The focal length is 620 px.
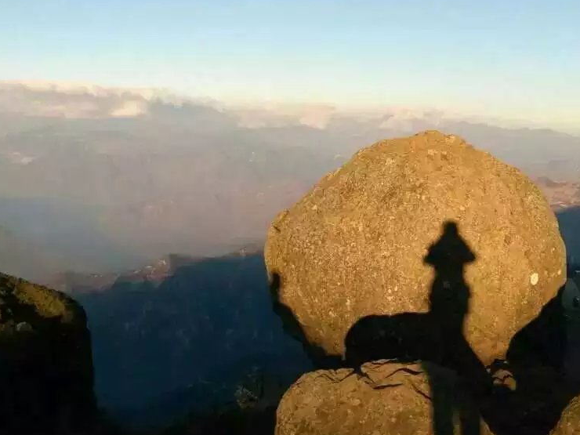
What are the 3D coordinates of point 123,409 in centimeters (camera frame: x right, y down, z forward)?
(-1612, 1865, 6646)

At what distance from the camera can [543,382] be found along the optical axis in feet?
55.8

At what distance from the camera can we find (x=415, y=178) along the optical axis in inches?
705

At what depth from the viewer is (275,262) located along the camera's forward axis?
19632 millimetres

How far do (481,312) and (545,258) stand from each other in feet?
9.48

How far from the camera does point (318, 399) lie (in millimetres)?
12209

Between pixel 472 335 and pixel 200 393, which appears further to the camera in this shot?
pixel 200 393

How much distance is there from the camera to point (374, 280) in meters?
17.6

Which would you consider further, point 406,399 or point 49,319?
point 49,319

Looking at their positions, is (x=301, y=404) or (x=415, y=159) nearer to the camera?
(x=301, y=404)

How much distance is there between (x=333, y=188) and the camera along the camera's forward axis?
19.0 m

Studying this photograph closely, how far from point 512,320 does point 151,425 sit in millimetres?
11843

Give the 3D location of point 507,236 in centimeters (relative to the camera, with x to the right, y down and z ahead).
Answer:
(630, 55, 1773)

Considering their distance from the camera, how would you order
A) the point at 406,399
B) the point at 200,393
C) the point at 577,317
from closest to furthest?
the point at 406,399 < the point at 577,317 < the point at 200,393

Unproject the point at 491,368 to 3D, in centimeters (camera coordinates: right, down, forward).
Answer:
(571, 422, 1775)

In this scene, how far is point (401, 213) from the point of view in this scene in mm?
17540

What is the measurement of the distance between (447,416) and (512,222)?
7947 millimetres

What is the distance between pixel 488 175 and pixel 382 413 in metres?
9.38

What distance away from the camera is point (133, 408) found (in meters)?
84.3

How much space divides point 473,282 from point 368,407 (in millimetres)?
6958

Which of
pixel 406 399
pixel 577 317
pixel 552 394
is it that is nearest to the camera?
pixel 406 399

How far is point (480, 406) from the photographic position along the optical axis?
1533 cm

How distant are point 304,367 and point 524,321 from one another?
10333mm
